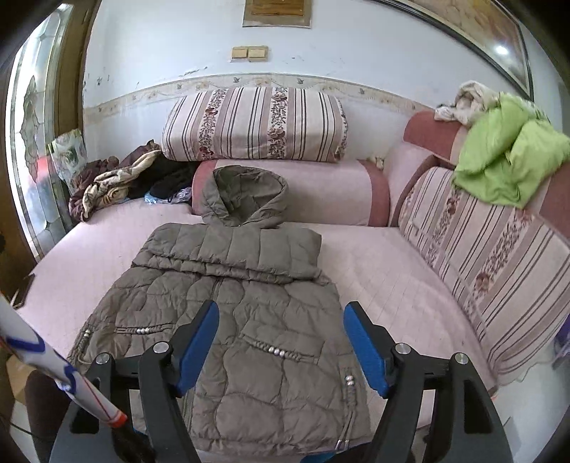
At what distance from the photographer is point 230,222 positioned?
68.4 centimetres

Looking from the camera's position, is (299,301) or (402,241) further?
(402,241)

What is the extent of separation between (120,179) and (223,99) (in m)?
0.57

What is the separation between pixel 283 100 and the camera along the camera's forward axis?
764 mm

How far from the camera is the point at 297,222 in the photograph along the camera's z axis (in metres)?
0.83

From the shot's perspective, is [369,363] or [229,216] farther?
[229,216]

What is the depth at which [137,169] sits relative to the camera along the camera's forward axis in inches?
31.20

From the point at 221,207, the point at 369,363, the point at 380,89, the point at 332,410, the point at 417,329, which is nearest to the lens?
the point at 369,363

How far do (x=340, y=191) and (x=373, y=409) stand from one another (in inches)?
28.68

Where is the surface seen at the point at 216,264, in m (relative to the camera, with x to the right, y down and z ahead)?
(-0.151, 0.043, 0.491)

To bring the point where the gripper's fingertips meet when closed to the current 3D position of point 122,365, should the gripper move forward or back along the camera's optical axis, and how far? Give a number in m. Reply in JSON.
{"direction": "back", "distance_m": 0.067}

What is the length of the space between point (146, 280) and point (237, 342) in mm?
267

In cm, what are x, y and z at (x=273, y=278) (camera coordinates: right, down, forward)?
(-1.9, 7.3, 48.7)

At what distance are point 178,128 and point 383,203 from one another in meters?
0.91

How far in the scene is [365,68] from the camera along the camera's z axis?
748 millimetres

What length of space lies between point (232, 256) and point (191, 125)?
62.5 cm

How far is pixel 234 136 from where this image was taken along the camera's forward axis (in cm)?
75.3

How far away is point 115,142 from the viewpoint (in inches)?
35.99

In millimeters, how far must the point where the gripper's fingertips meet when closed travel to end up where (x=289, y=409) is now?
226

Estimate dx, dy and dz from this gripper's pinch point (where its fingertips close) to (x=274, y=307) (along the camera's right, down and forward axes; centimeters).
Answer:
(-1.6, 8.4, 28.6)

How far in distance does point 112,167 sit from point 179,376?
1.31m

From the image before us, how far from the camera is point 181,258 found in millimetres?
484

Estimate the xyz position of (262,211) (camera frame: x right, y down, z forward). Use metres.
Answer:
(-0.063, -0.109, 0.694)

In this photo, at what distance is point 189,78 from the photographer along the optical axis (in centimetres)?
78.1

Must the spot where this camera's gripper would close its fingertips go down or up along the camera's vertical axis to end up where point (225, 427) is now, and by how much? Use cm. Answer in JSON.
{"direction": "down", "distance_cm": 20.7}

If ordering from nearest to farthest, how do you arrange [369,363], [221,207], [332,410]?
[369,363], [332,410], [221,207]

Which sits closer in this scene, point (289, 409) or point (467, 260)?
point (289, 409)
